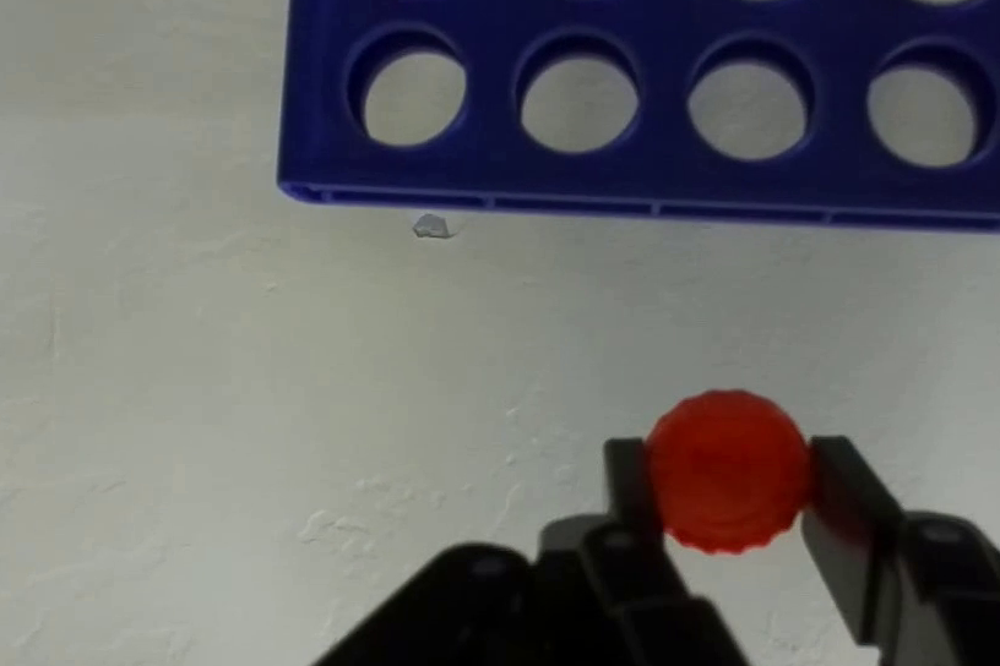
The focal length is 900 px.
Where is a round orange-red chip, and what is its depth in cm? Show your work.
Pixel: (726, 445)
Edge pixels: (708, 392), (751, 547)
Span in the image = sqrt((751 - 708)^2 + (547 - 392)^2) = 161 px
Real span ≈ 2.8 cm
Distance = focal length * real span / span in the image = 900 * 2.8 / 161 = 15.7 cm
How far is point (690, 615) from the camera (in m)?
0.102
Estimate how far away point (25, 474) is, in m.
0.308
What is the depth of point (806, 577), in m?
0.331
